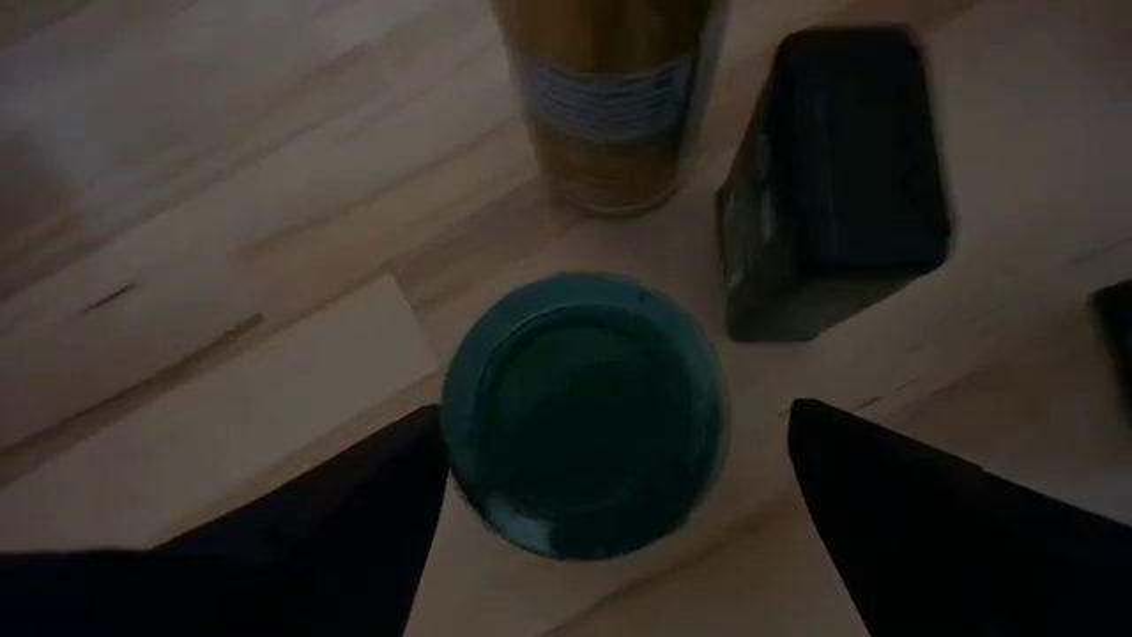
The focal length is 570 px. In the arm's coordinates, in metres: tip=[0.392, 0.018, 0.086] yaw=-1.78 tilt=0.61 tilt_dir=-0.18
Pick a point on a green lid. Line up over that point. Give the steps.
Green lid: at (584, 413)
Going straight down, the gripper lands at: (623, 423)
Error right in the picture ≈ -0.007 m
Error up in the picture ≈ 0.001 m
Picture right, in the arm's axes = (cos(yaw), sin(yaw)) = (cos(-1.78), sin(-1.78)) = (-0.208, -0.978)
Picture up, in the arm's axes = (-sin(yaw), cos(yaw)) = (0.978, -0.208)
Move = error right * picture right + error up * picture up = -0.007 * (-0.208, -0.978) + 0.001 * (0.978, -0.208) = (0.002, 0.007) m
New position = tip + move = (0.392, 0.018) + (0.002, 0.007) = (0.394, 0.025) m
Distance to move = sqrt(0.002^2 + 0.007^2) = 0.007 m
Lined up already (within 0.02 m)? 0.007 < 0.02, so yes
